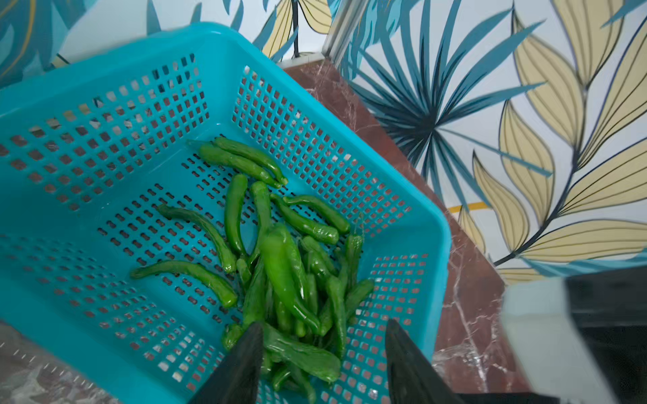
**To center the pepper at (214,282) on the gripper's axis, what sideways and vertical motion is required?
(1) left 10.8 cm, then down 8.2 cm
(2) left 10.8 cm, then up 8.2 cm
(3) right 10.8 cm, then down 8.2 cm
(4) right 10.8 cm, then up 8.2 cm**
(1)

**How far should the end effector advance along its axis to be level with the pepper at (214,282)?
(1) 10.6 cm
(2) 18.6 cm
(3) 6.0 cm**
(1)

